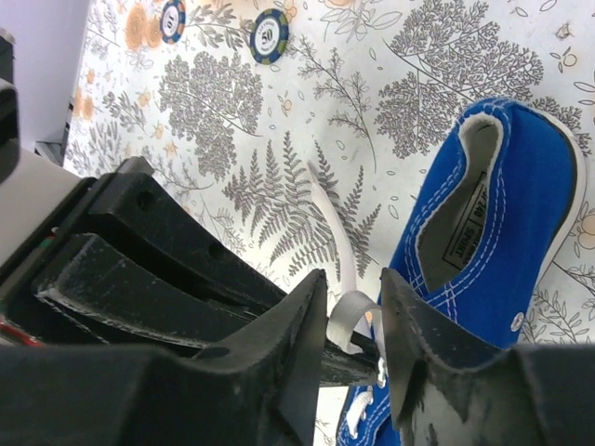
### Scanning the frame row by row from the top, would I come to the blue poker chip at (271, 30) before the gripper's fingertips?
Yes.

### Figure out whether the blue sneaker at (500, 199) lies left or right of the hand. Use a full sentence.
The side of the gripper that the blue sneaker at (500, 199) is on is the right.

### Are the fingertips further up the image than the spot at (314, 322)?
Yes.

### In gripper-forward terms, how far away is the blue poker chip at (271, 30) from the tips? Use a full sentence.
Along the tool axis, the blue poker chip at (271, 30) sits beyond the tool tip by 22.3 cm.

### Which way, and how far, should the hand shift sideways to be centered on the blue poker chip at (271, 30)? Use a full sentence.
The TCP must translate sideways to align with the blue poker chip at (271, 30), by 6.2 cm to the left.

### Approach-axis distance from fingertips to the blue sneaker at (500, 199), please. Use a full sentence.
For the fingertips to be even with the blue sneaker at (500, 199), the arm must advance 1.7 cm.

